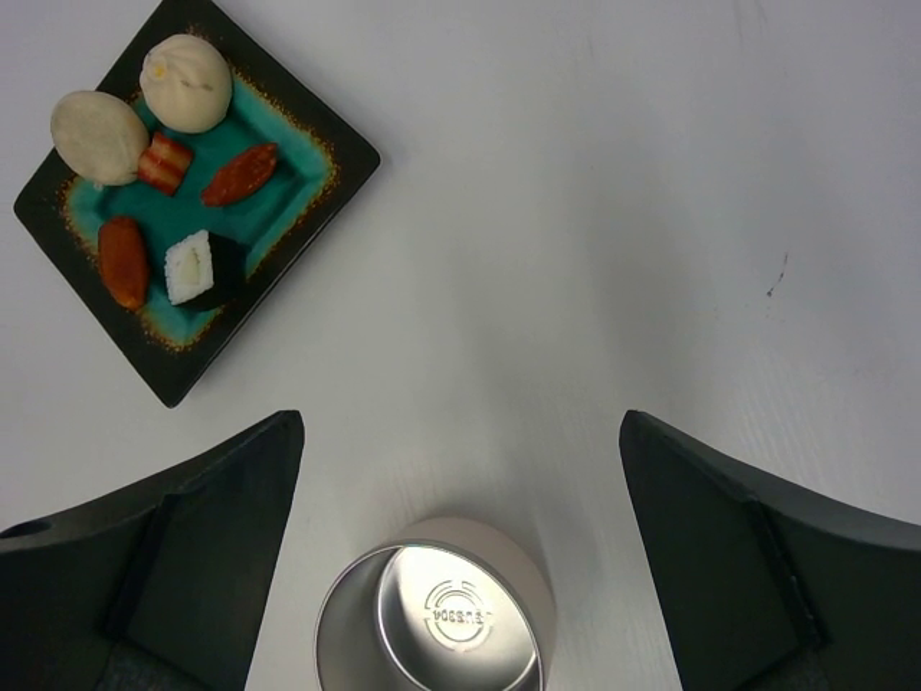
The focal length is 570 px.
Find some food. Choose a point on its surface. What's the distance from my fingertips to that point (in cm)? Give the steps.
Where the fingertips would meet: at (459, 425), depth ≈ 14.9 cm
Food: at (187, 85), depth ≈ 34.3 cm
Ahead = object depth - fingertip depth = 34.3 - 14.9 = 19.4 cm
Right of the fingertips ≈ -17.0 cm
Down from the fingertips ≈ -18.3 cm
Total distance = sqrt(ahead^2 + right^2 + down^2) = sqrt(19.4^2 + (-17.0)^2 + (-18.3)^2) = 31.6 cm
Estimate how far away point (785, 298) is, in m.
0.287
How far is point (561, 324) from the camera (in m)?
0.317
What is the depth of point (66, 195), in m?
0.396
